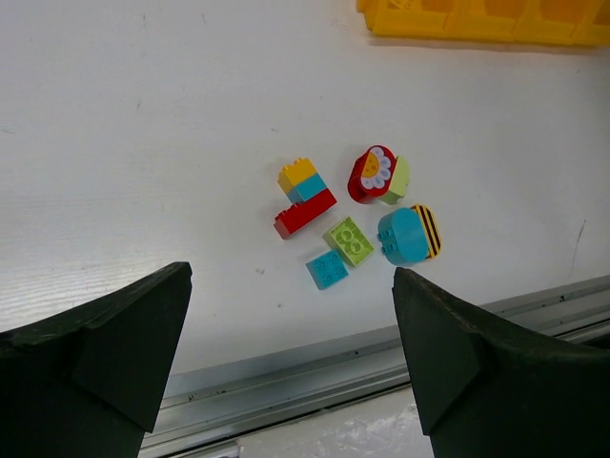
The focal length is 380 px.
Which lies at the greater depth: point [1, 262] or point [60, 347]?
Point [1, 262]
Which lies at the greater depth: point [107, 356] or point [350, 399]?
Point [350, 399]
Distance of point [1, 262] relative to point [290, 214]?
258 millimeters
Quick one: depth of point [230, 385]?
358 millimeters
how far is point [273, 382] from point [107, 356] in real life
310 millimeters
